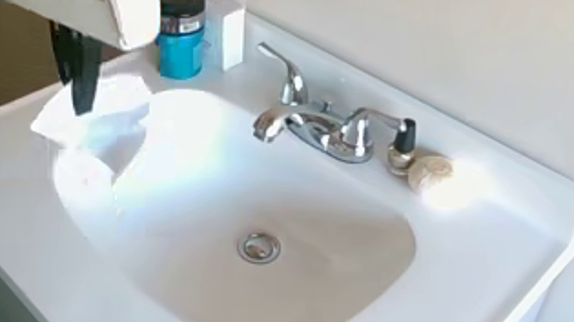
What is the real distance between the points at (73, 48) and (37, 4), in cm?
5.4
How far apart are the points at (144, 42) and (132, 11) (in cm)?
3.1
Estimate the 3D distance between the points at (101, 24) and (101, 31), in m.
0.007
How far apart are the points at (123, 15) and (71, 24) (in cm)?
8.3
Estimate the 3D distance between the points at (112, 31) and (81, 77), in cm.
9.0
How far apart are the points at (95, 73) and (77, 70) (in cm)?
1.8
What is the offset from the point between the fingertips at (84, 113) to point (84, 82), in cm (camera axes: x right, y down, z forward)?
0.6, -3.0, -3.1
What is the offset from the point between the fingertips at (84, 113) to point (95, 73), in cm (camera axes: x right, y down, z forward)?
1.6, -3.9, -2.6
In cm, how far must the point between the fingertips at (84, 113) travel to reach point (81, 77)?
5.1
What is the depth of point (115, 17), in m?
0.574
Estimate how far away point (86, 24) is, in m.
0.609
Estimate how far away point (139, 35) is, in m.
0.578
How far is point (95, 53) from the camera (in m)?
0.655
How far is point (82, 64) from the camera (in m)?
0.649
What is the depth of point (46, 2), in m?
0.644
